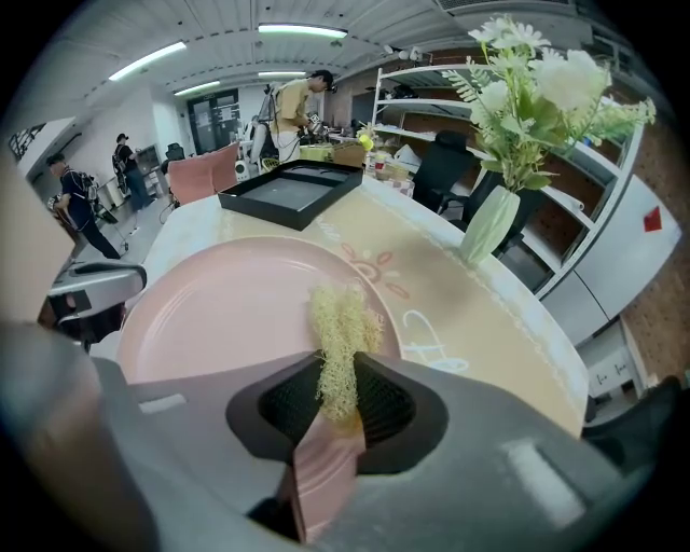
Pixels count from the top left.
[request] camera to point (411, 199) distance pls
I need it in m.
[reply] ~0.384 metres
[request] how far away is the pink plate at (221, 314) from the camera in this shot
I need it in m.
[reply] ~0.137 metres
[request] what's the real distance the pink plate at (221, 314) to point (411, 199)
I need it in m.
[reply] ~0.451 metres
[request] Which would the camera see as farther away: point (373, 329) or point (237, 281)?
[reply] point (237, 281)
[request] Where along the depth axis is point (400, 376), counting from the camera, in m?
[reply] ~0.065 metres
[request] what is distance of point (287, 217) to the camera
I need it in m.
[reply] ~0.240 metres
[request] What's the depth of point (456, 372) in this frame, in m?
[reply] ~0.118 metres
